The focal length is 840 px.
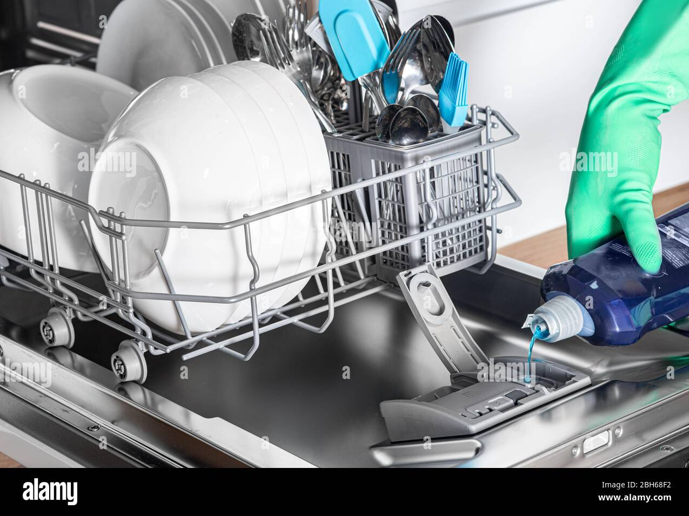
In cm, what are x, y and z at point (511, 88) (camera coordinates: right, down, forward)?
(29, -29, 145)

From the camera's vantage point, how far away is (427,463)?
0.59 meters

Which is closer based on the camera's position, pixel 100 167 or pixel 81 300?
pixel 100 167

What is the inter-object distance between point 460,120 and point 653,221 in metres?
0.19

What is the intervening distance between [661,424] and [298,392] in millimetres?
314

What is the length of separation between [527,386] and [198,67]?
54 cm

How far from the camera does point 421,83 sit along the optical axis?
29.4 inches

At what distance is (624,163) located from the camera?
2.52 ft

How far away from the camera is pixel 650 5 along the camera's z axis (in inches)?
31.7

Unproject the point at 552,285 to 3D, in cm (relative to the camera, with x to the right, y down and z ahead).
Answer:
(17, 2, 69)

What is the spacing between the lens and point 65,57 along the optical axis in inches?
39.2

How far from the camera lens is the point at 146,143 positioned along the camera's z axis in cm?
64

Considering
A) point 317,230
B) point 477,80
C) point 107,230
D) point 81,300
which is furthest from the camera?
point 477,80

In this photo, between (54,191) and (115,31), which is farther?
(115,31)

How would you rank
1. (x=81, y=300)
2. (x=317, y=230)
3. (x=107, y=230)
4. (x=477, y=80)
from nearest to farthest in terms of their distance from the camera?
(x=107, y=230) → (x=317, y=230) → (x=81, y=300) → (x=477, y=80)

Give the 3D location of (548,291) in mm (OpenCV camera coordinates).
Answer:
(168, 28, 690)

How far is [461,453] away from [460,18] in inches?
35.9

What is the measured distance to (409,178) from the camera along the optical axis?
0.73 meters

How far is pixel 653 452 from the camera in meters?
0.60

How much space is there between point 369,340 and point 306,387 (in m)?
0.11

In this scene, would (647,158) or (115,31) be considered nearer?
(647,158)

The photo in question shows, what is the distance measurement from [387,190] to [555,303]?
0.20 m

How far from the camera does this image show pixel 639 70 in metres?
0.80
